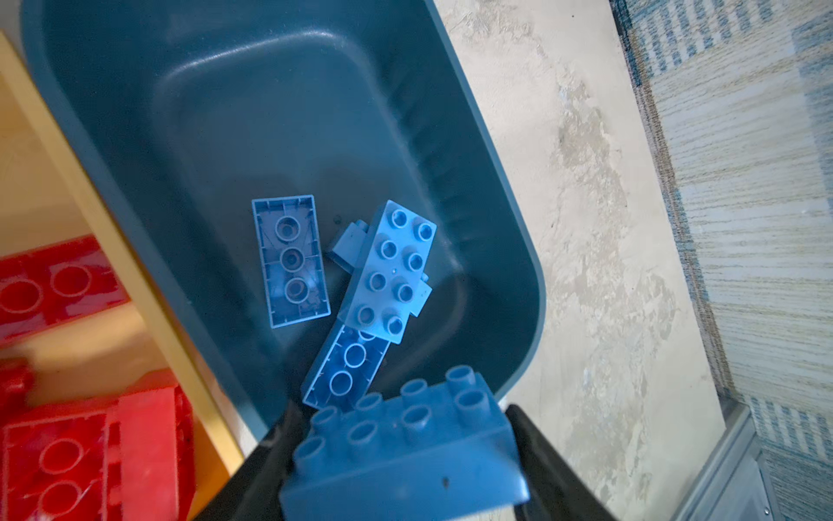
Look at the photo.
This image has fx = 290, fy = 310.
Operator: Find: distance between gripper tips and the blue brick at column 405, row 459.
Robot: About 2.0 cm.
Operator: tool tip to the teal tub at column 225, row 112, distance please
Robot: About 17.2 cm.
